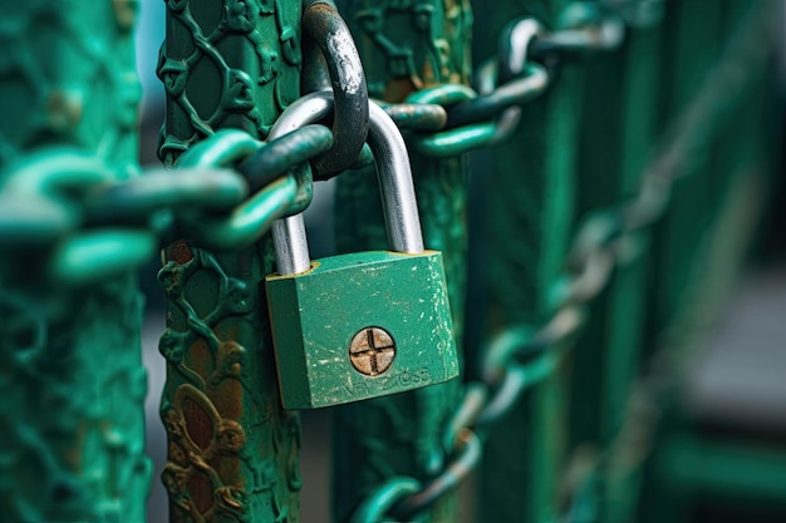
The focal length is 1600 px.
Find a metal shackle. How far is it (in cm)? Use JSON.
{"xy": [386, 176], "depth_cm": 42.1}
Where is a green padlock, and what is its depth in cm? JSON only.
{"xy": [362, 296], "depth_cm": 39.8}
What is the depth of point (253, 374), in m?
0.407
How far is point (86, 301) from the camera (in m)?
0.340
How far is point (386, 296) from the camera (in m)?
0.401
